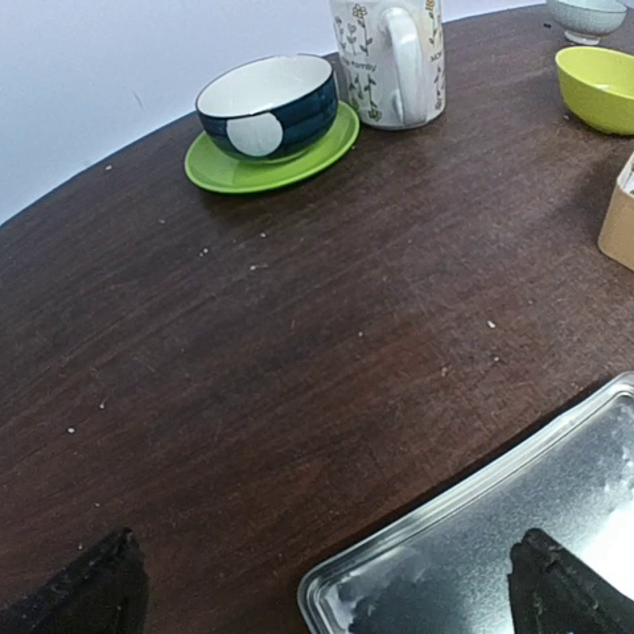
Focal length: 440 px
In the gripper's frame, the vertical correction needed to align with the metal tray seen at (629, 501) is 5.0 cm down.
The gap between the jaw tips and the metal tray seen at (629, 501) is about 15.5 cm.
